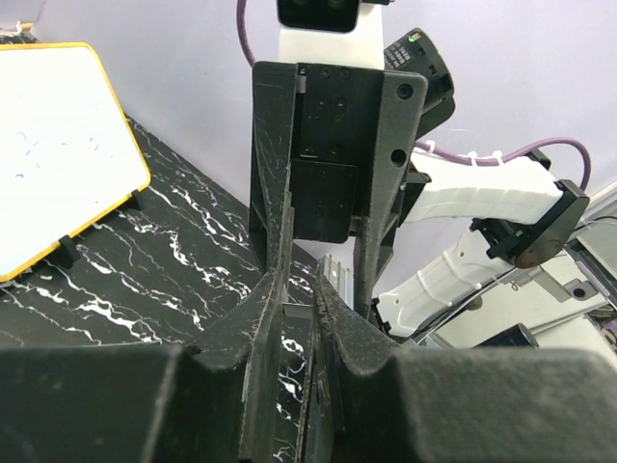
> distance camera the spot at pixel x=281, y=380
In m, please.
That's 0.561 m.
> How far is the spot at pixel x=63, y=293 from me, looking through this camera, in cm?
Depth: 42.3 cm.
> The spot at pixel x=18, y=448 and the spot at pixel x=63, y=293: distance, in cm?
That's roughly 46.8 cm.
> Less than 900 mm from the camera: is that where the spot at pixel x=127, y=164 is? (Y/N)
Y
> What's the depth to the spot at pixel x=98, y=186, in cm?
Its depth is about 50.0 cm.
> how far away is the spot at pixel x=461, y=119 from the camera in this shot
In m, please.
Maybe 0.693 m.
